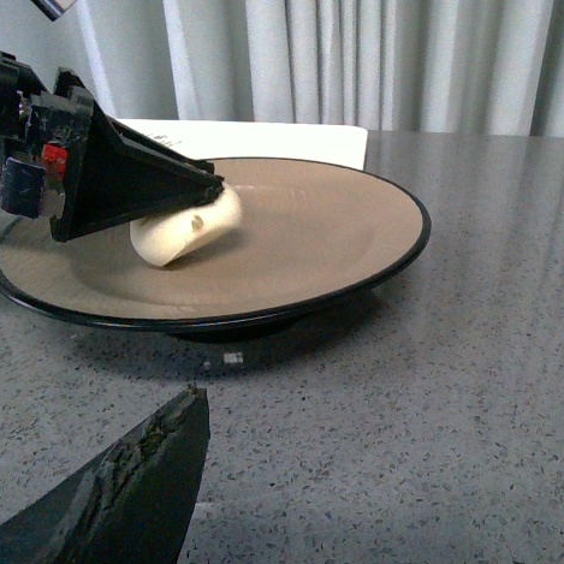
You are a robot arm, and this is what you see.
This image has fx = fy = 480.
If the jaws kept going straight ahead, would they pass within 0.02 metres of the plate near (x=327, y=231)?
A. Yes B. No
B.
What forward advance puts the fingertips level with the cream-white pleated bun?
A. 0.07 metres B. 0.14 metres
B.
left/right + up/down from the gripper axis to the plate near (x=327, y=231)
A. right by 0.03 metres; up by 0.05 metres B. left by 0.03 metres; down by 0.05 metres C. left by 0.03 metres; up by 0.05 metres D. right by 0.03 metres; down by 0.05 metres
B.
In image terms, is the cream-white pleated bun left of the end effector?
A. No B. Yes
B.
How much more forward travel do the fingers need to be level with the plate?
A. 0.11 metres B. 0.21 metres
B.
